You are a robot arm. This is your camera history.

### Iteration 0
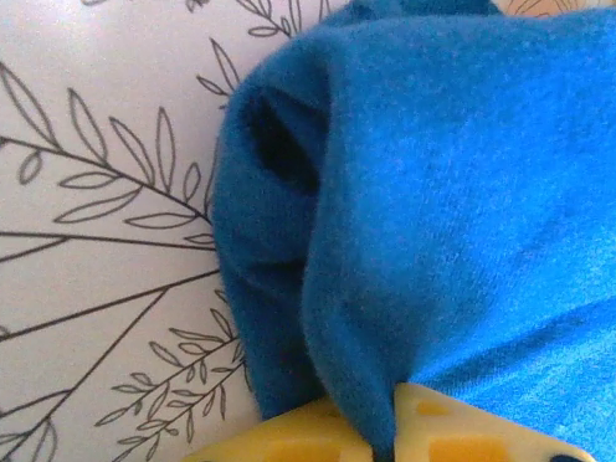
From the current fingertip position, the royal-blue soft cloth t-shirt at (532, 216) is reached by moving 1.1 inches right, 1.4 inches up and 0.4 inches forward.

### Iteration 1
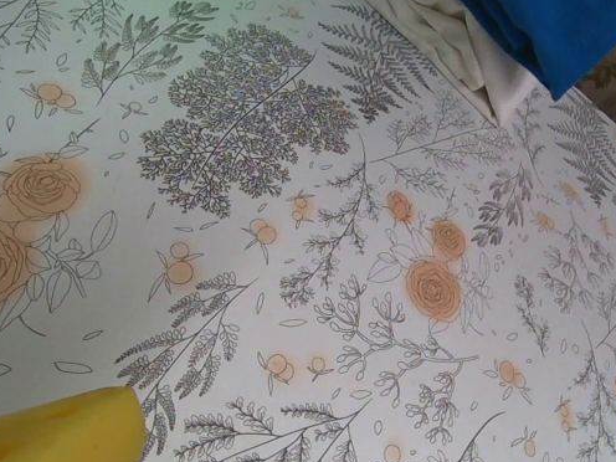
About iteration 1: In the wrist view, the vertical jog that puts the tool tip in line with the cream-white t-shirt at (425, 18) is 2.2 inches up.
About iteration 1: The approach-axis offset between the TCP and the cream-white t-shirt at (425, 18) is 13.8 inches.
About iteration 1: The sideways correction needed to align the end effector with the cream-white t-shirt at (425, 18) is 1.5 inches right.
